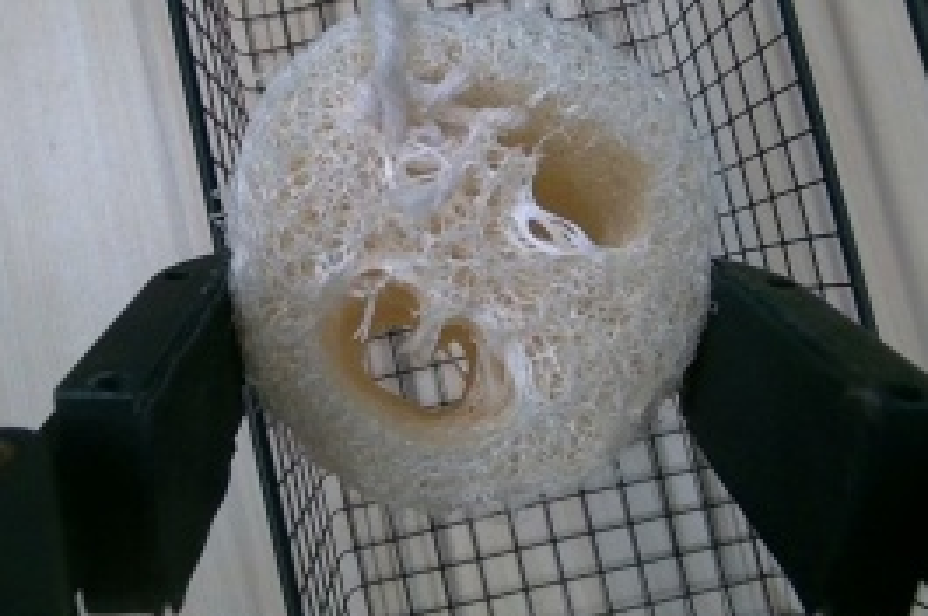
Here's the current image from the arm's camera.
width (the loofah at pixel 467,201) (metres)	0.055
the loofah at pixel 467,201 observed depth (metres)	0.084
